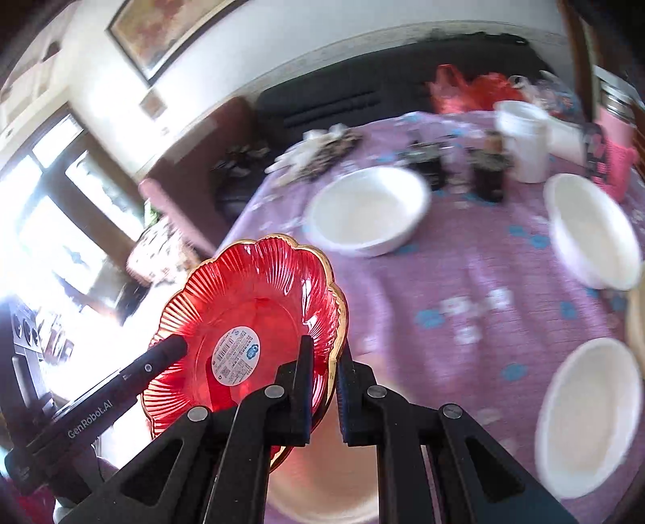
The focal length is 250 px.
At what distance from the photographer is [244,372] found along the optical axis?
0.487 feet

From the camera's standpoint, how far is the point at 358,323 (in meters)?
0.263

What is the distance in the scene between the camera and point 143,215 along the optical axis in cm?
257.0

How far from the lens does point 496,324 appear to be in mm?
192

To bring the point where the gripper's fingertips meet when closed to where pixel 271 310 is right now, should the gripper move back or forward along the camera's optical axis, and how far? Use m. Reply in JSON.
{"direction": "forward", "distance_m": 0.038}

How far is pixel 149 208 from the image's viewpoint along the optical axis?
6.863 ft

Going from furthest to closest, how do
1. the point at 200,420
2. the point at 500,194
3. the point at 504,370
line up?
the point at 500,194 > the point at 504,370 > the point at 200,420

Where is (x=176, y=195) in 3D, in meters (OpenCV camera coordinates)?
(-0.743, -0.431, 1.091)

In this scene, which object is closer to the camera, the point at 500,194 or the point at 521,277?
the point at 521,277

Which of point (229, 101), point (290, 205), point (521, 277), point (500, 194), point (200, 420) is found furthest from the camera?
point (229, 101)

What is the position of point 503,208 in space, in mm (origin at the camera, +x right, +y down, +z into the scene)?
(243, -92, 249)

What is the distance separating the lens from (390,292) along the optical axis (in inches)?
10.40

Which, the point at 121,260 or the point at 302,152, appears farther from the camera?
the point at 121,260

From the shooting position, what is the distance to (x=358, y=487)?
6.44 inches

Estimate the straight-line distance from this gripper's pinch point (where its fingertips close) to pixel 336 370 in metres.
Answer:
0.026

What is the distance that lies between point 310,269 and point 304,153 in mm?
426

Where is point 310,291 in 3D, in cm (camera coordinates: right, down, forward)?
(-0.5, 0.8, 15.2)

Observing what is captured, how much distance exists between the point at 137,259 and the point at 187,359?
7.937 ft

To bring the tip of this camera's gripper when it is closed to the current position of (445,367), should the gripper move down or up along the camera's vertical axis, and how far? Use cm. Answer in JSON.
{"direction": "down", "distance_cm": 4.6}

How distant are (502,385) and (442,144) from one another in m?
0.316

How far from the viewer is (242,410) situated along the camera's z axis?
0.068 metres

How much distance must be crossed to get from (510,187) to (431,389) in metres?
0.295

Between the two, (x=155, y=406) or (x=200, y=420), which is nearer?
(x=200, y=420)

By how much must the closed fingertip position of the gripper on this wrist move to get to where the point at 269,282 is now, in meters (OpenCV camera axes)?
(-0.036, -0.033, 0.044)

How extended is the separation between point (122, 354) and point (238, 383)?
9.106 feet

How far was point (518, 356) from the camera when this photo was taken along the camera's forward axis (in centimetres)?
16.6

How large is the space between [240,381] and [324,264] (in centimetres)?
9.3
